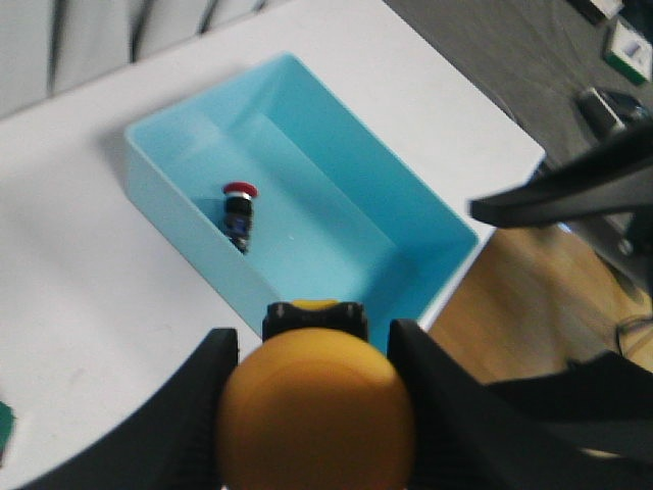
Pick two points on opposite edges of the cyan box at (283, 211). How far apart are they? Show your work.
True span: about 24.9 cm
Opposite edges: (211, 284), (366, 129)
Apparent span = sqrt((366 - 211)^2 + (284 - 129)^2) = 219 px
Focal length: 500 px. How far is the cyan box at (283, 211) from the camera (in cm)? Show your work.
Depth = focal length * true span / apparent span = 500 * 24.9 / 219 = 56.8 cm
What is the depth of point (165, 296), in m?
0.490
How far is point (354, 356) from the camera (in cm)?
9.3
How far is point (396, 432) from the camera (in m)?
0.089
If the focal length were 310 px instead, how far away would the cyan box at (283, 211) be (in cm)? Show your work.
Depth = focal length * true span / apparent span = 310 * 24.9 / 219 = 35.2 cm
